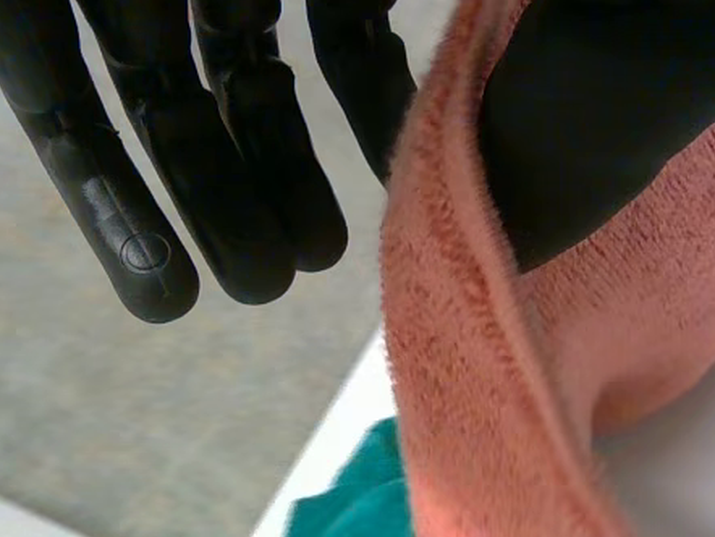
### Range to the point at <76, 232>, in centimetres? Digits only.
69.9

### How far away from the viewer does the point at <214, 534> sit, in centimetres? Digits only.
77.5

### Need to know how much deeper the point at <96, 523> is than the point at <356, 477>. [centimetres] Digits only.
24.7

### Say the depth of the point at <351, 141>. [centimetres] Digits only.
79.4

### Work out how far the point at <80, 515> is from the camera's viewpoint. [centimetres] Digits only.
72.1

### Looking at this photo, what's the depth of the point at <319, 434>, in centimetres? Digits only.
78.8

